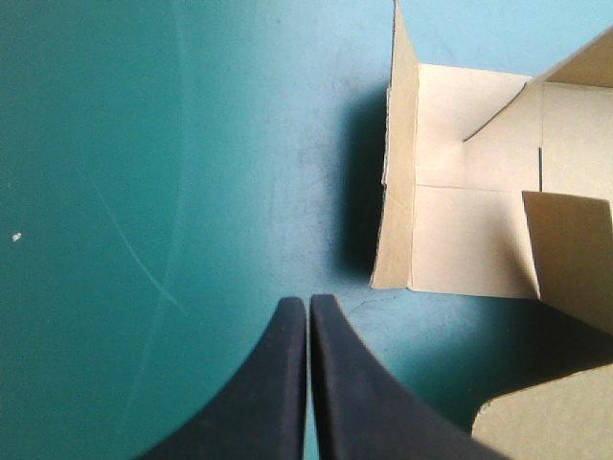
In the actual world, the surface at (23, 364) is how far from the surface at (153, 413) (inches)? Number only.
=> 3.5
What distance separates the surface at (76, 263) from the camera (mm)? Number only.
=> 313
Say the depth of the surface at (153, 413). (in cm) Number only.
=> 31.0
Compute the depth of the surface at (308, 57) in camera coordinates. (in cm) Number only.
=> 33.8
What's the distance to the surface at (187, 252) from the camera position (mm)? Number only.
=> 321
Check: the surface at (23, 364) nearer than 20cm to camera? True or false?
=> False.
